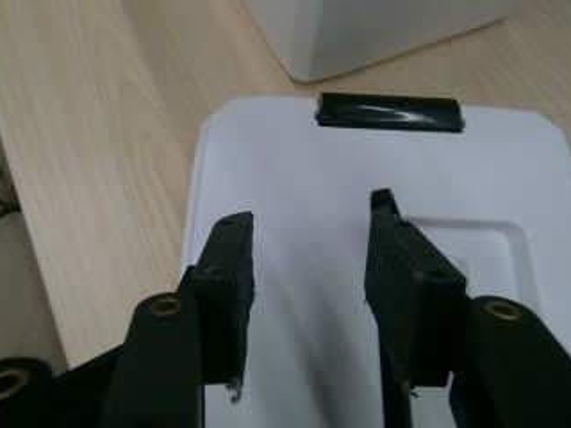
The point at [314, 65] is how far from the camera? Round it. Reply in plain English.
In this image, the depth of the point at [314, 65] is roughly 21 cm.
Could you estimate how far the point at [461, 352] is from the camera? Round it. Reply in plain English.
From the lens, the point at [461, 352] is about 7 cm away.
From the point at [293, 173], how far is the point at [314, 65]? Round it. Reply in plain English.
In the real scene, the point at [293, 173] and the point at [314, 65] are separated by 7 cm, point to point.
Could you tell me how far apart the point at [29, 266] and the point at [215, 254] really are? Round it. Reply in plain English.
Measured in 3D, the distance from the point at [29, 266] to the point at [215, 254] is 25 cm.
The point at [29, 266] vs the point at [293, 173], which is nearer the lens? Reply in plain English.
Comparing how far the point at [29, 266] and the point at [293, 173] are from the camera, the nearer is the point at [293, 173].
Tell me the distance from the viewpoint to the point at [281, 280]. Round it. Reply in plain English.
The distance between the camera and the point at [281, 280] comes out to 16 cm.
